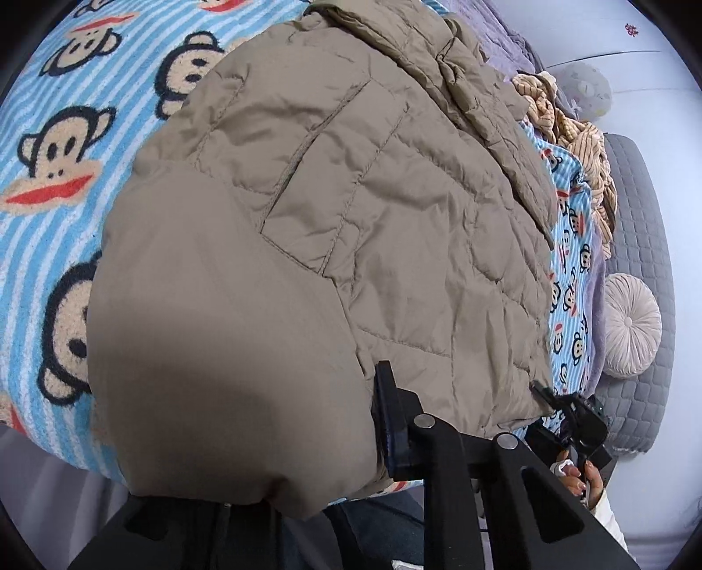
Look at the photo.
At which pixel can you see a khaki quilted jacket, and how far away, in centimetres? (351, 219), 14 cm
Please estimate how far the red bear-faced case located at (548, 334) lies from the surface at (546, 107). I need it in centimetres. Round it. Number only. Red bear-faced case not visible.
